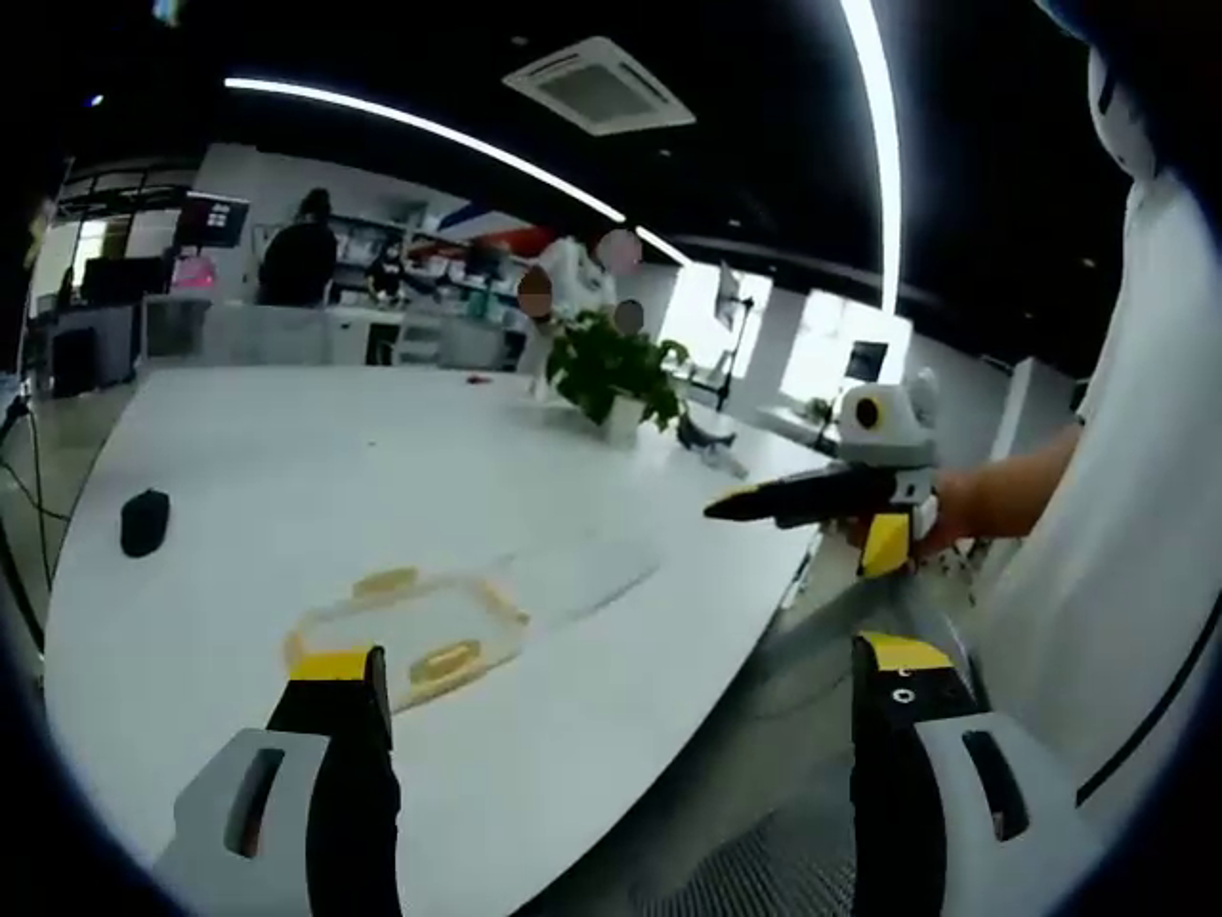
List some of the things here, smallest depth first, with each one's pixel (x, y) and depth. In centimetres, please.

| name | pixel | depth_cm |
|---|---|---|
| green potted plant | [619, 381] | 92.5 |
| black computer monitor | [865, 360] | 282.4 |
| green potted plant | [820, 411] | 427.0 |

